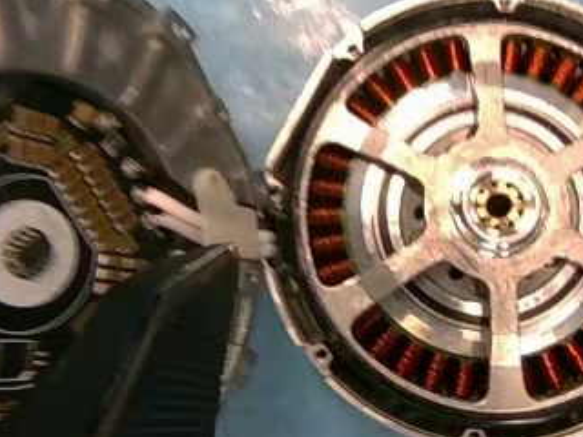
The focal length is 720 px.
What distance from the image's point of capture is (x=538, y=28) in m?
0.141

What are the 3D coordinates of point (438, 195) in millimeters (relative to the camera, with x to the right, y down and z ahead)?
(30, -4, 143)

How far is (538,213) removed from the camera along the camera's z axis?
14.0 centimetres

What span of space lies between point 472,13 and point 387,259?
0.054m

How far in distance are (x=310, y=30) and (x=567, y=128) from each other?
0.070 metres

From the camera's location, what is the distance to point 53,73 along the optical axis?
11.6 cm

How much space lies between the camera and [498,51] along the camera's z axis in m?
0.142

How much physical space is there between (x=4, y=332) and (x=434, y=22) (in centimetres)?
9.7

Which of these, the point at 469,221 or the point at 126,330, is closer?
the point at 126,330

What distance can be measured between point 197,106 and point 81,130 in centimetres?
2.2

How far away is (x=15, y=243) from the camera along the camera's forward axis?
4.53 inches

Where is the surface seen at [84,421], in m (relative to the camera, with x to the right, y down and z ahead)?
(-0.018, 0.018, 0.067)

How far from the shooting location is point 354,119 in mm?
146

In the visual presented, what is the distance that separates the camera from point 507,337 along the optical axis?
142 mm

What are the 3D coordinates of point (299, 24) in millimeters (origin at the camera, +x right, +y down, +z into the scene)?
(2, -49, 179)

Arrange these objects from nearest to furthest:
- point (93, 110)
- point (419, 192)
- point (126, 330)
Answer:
point (126, 330)
point (93, 110)
point (419, 192)

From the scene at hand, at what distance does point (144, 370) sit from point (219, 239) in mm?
63

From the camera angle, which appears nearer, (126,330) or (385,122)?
(126,330)

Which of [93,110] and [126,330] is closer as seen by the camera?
[126,330]

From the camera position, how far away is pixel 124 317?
0.271 feet

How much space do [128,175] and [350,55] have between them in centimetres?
5.0

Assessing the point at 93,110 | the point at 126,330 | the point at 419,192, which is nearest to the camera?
the point at 126,330

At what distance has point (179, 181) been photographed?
0.132 m
